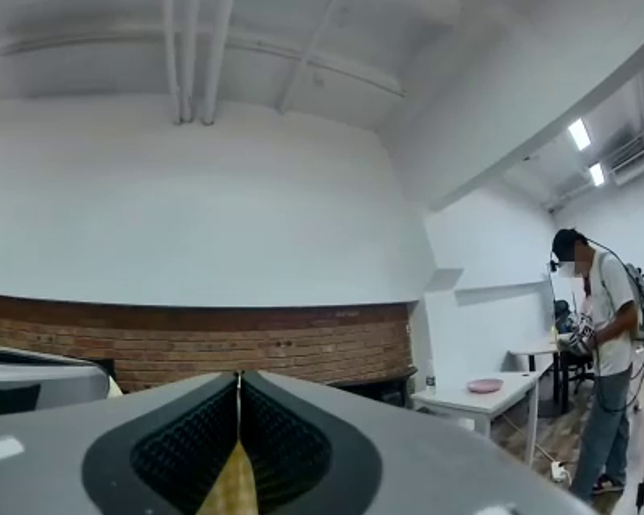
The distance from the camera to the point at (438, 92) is 179.6 centimetres.
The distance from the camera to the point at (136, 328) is 106.6 centimetres.
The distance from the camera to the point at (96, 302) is 88.6 centimetres.
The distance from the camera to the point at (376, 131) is 243.5 centimetres.
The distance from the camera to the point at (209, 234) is 130.3 centimetres.
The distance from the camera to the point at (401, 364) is 192.3 centimetres.
